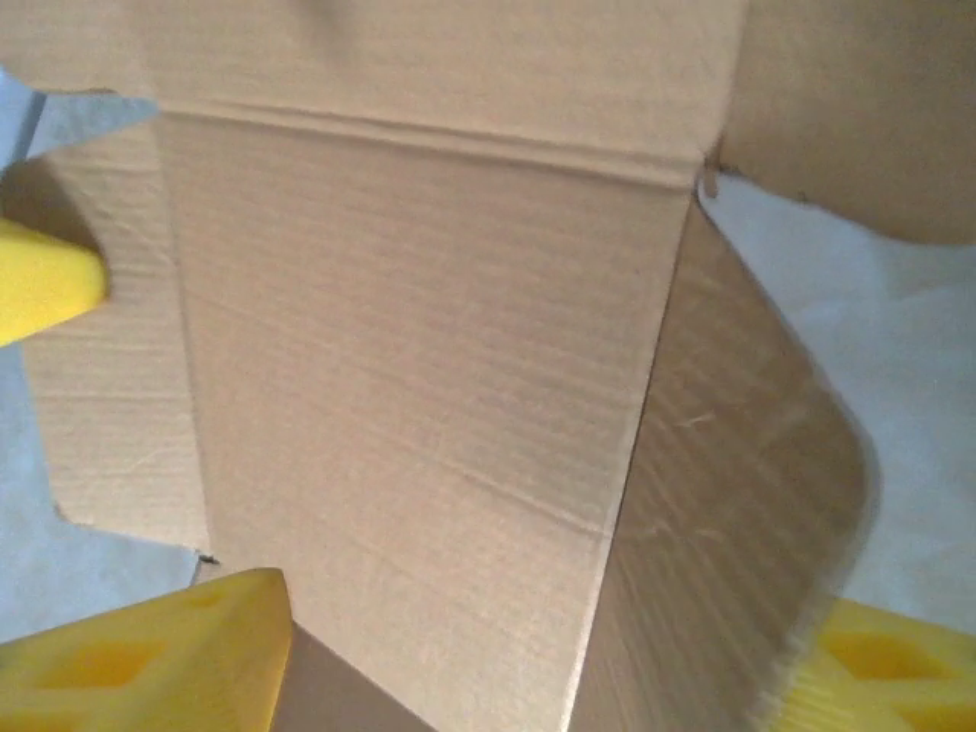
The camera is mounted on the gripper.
| finger alignment to the box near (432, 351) (centimeters) | 1.2 left, 2.3 up |
| camera range to the box (centimeters) | 12.3 |
